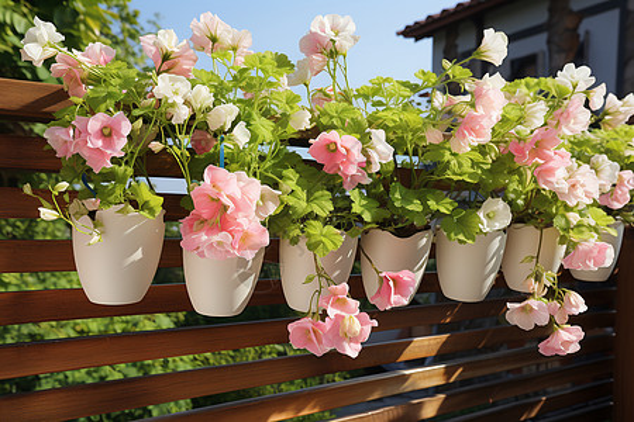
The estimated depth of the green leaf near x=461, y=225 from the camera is 131.9 centimeters.
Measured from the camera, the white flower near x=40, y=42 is 114.1 centimeters away.
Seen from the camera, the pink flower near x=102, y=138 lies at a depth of 107.9 centimeters.
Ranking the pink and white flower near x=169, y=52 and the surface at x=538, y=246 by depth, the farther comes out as the surface at x=538, y=246.
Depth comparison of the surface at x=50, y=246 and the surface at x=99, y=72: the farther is the surface at x=50, y=246.
